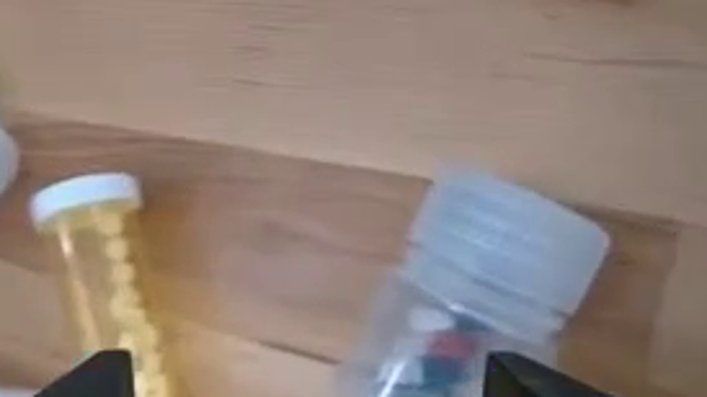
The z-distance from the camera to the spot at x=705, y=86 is 0.154 m.
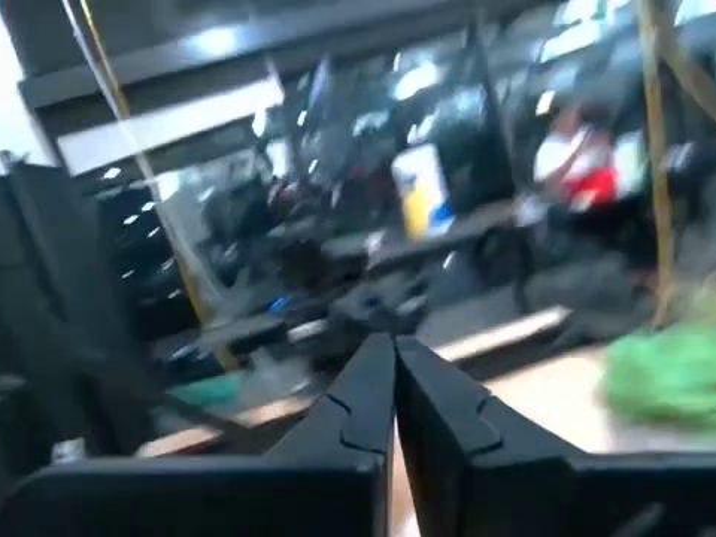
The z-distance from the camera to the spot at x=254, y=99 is 3.214 m.
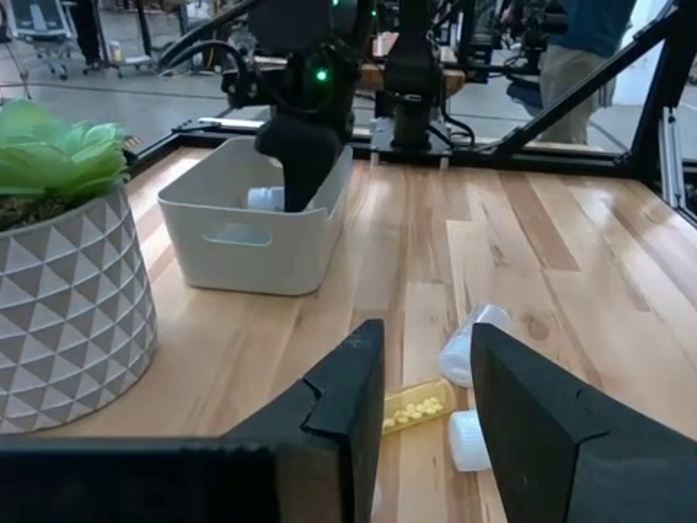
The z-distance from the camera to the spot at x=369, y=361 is 0.084 m.
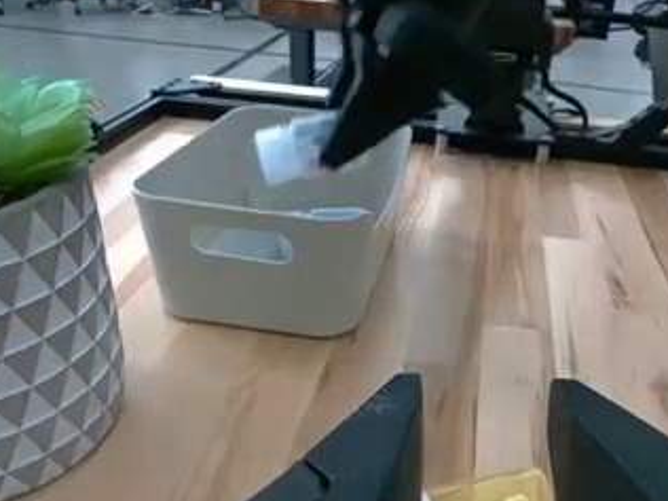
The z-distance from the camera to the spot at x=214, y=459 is 0.332 m.
